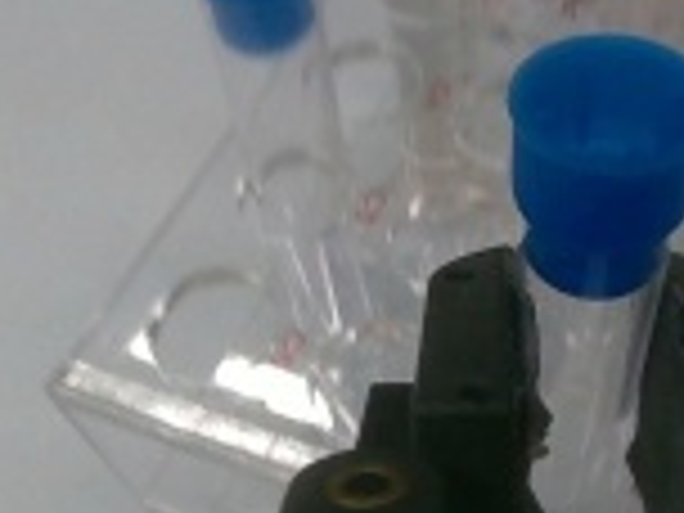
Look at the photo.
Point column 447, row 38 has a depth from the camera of 16 centimetres.
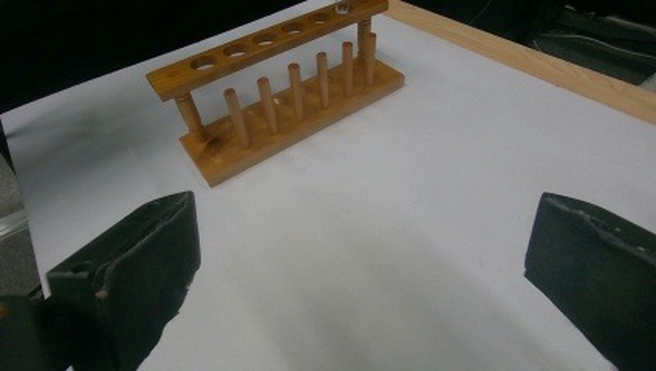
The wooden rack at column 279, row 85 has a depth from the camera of 40 centimetres.
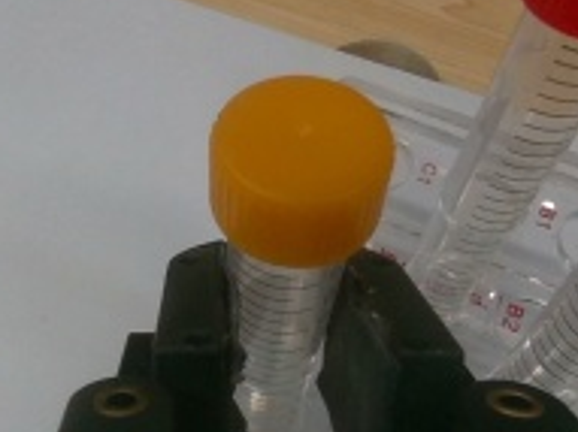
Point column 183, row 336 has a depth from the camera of 8 centimetres.
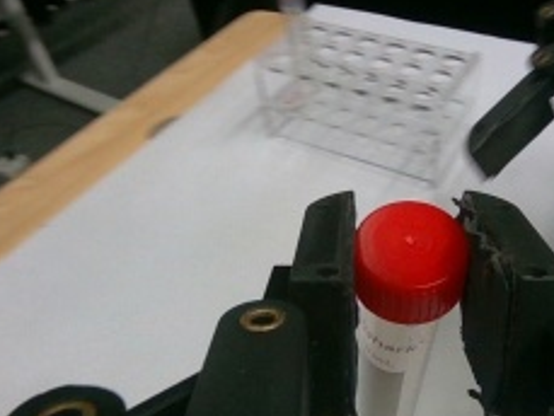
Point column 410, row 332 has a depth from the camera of 9 centimetres.
